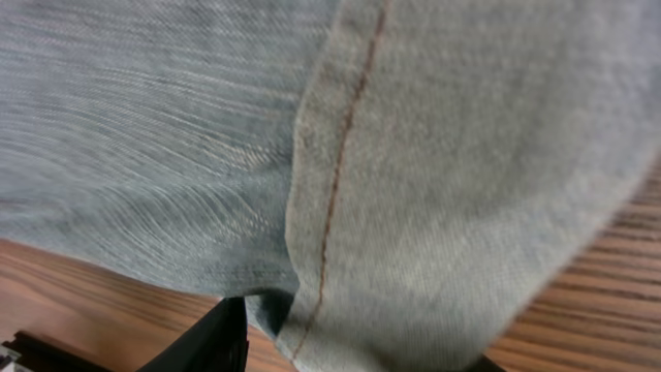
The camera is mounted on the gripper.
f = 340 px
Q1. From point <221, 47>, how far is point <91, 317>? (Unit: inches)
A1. 11.3 inches

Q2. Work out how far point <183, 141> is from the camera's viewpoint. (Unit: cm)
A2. 13.5 centimetres

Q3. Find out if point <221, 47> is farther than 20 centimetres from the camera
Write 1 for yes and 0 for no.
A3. 0

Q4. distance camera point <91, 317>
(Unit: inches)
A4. 11.1 inches

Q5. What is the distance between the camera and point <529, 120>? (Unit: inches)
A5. 3.3 inches

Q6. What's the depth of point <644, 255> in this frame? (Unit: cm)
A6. 8.9 centimetres

